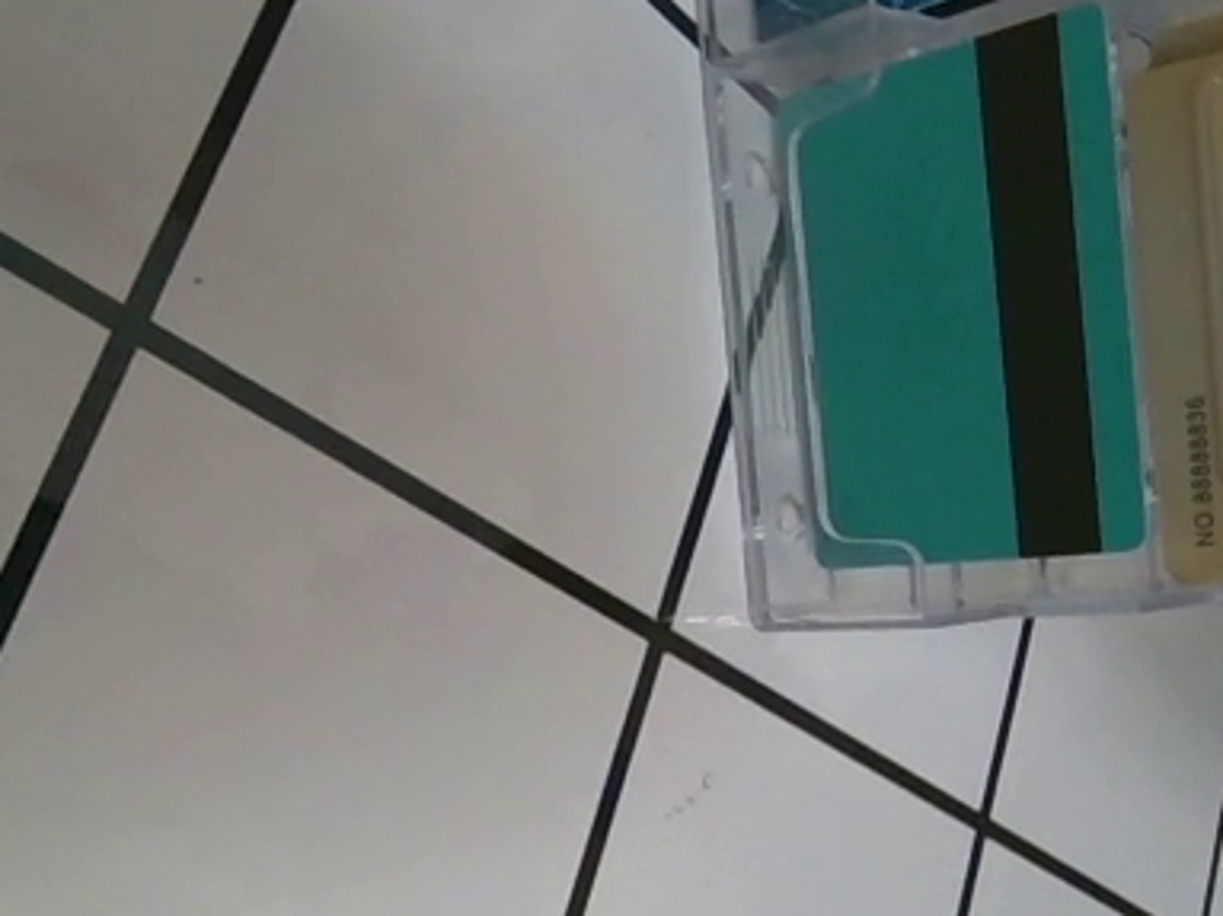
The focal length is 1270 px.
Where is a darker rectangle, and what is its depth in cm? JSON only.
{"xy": [1026, 126], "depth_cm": 19.9}
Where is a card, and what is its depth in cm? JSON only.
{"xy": [969, 362], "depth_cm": 20.6}
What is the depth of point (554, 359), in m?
0.199
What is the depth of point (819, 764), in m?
0.231
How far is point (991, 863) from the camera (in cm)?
26.1
